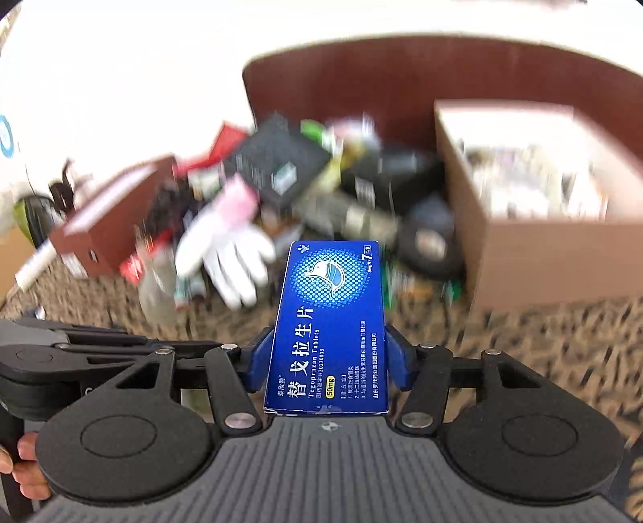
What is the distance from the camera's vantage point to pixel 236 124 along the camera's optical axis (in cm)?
51.8

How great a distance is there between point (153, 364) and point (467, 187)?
0.263m

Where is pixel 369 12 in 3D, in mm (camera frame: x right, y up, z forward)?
(64, 392, 353)

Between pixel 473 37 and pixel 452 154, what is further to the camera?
pixel 473 37

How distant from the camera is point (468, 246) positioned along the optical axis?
270mm

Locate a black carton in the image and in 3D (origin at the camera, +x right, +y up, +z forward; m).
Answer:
[277, 165], at (-0.061, 0.115, 0.346)

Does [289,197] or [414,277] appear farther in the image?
[289,197]

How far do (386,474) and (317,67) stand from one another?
512 millimetres

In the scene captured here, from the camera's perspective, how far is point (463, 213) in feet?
0.901

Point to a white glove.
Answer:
(229, 258)

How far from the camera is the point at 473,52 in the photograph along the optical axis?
342mm

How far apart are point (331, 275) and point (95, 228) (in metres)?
0.452

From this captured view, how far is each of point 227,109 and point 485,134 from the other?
1.522 feet

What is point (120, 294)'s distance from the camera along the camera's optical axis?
396 mm

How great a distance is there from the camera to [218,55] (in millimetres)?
428

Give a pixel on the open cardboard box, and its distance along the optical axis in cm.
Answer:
(535, 258), 21.0 cm

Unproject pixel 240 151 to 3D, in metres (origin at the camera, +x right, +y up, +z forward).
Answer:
(-0.109, 0.136, 0.346)

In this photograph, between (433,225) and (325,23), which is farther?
(325,23)

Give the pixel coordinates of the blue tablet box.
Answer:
(328, 322)

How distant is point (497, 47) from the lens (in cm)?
32.3

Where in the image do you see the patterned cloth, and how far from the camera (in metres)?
(543,342), 0.219 metres

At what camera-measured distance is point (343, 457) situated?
0.154 ft
